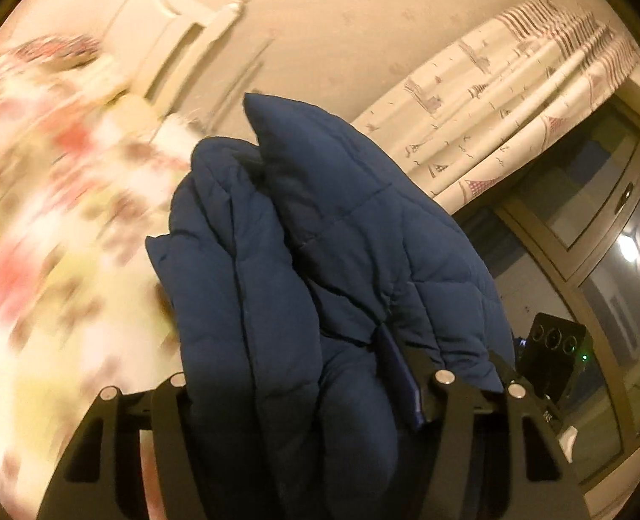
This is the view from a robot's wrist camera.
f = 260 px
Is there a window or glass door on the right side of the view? Yes, there is.
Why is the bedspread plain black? It isn't plain black; it's a pale cover with a pink, green and brown floral pattern.
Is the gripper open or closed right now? The gripper's jaws are apart, with bulky padded fabric between them, so it isn't fully closed.
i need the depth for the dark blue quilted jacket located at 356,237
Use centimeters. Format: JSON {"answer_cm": 9.9}
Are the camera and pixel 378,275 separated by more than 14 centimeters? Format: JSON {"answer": false}
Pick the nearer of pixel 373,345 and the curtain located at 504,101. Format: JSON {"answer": "pixel 373,345"}
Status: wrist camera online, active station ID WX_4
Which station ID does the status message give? The status message gives the station ID as WX_4.
